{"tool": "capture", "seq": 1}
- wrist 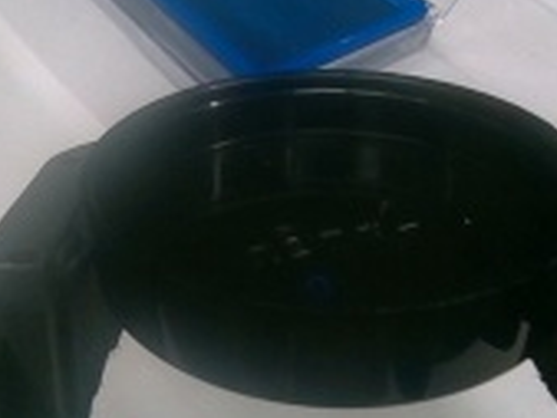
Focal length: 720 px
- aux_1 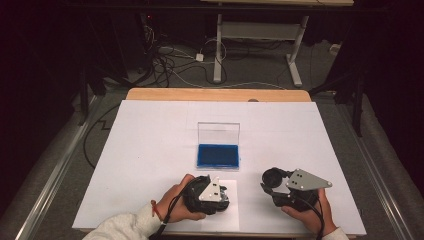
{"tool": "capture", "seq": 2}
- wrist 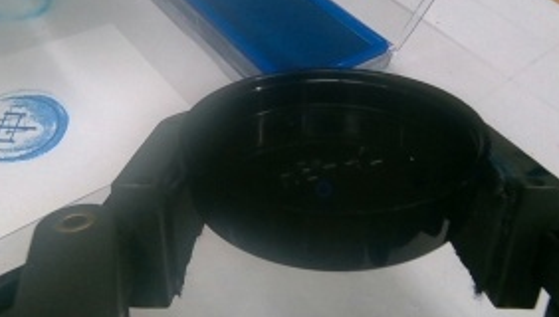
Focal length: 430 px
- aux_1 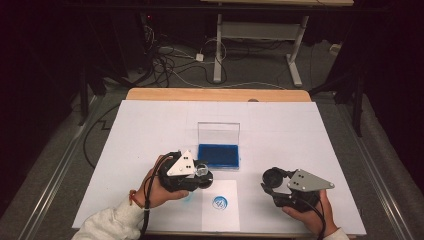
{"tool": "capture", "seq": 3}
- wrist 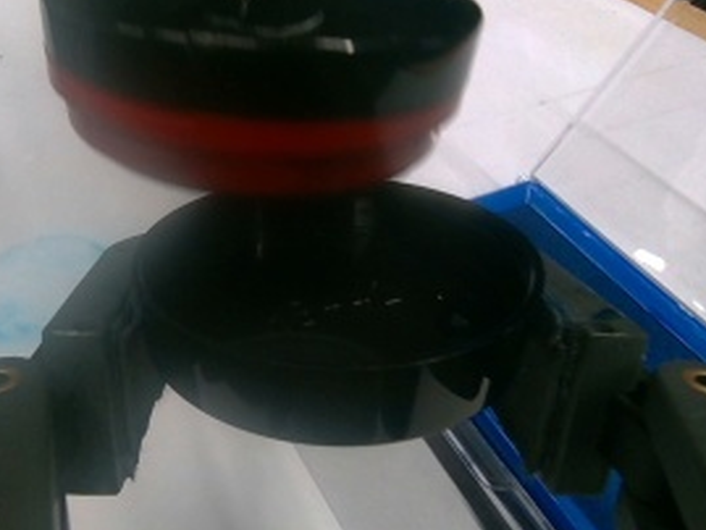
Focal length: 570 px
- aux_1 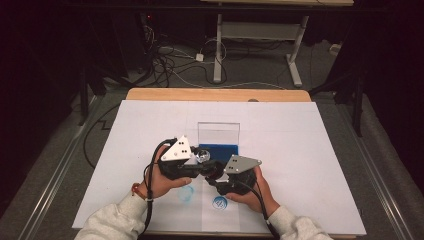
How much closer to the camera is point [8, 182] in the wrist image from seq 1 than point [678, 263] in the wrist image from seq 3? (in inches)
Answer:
1.5
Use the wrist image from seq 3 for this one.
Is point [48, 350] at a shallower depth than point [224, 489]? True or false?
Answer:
true
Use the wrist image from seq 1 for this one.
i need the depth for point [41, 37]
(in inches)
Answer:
9.0
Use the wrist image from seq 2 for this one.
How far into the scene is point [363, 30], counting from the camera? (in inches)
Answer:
10.3
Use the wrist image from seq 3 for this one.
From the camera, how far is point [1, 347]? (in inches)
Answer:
6.0
